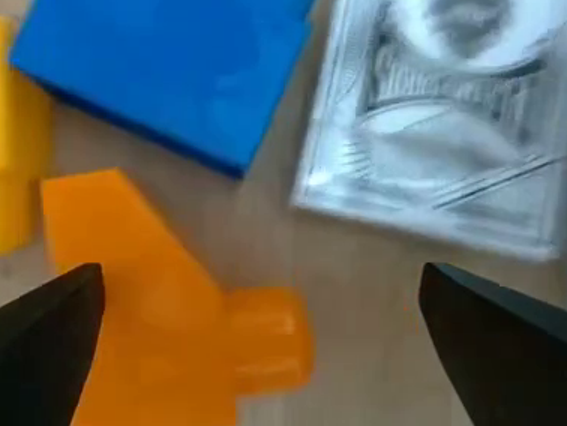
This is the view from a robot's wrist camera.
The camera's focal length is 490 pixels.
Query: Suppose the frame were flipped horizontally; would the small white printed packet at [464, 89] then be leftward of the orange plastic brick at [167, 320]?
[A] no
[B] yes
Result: B
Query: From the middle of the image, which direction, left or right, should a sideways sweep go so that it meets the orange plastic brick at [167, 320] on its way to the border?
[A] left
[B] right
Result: A
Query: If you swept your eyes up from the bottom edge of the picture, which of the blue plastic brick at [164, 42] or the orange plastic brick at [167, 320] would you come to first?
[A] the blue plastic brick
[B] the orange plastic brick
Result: B
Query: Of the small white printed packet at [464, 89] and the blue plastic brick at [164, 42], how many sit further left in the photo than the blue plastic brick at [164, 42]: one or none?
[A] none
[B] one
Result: A
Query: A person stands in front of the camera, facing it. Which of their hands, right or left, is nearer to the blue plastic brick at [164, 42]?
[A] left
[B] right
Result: B
